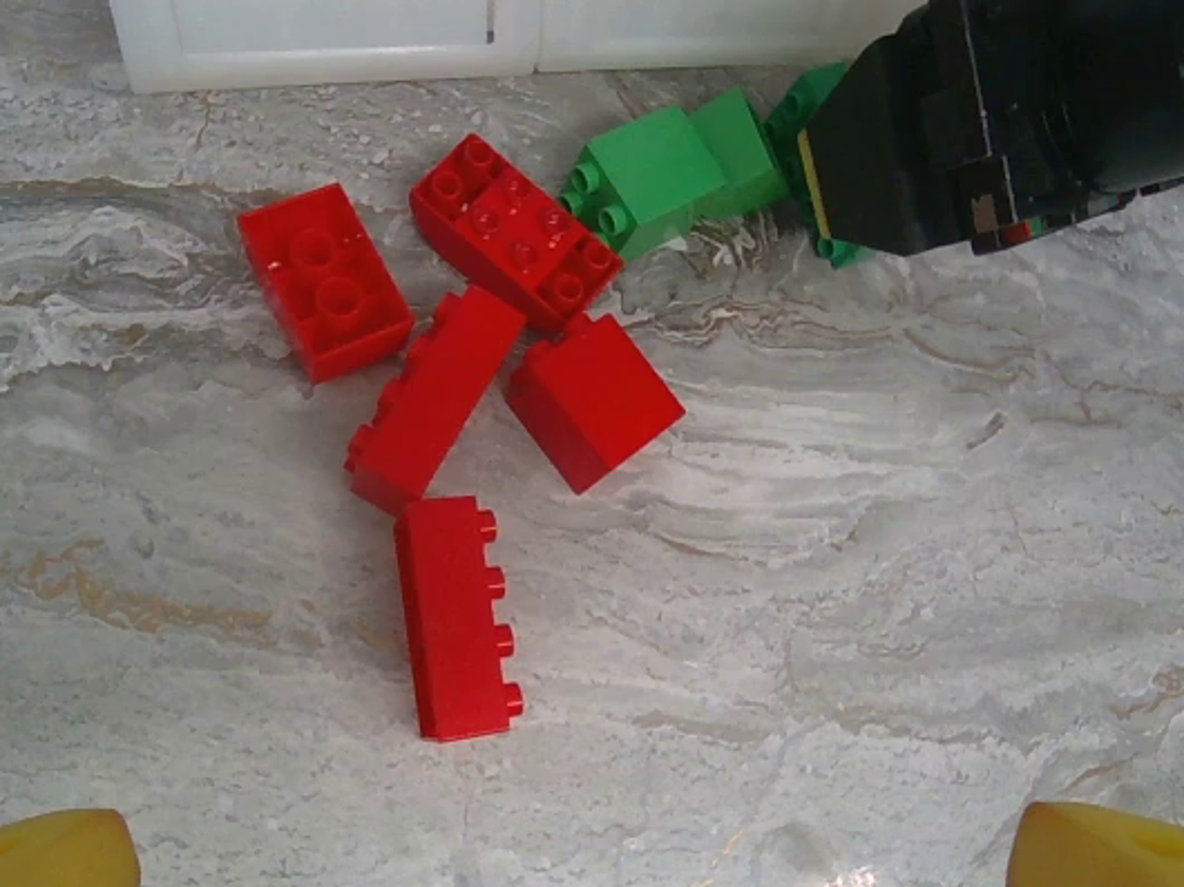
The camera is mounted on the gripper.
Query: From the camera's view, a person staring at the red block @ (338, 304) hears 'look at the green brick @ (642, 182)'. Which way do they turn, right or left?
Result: right
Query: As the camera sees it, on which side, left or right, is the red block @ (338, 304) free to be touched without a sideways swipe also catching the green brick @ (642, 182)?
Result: left
